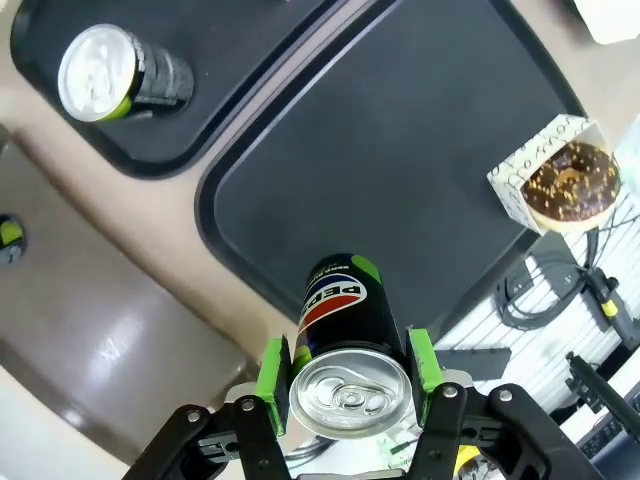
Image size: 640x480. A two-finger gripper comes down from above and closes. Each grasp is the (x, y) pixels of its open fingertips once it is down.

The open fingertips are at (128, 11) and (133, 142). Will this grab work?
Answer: Yes

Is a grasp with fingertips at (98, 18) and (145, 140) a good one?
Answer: Yes

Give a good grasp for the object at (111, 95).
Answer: [[103, 137], [135, 19]]

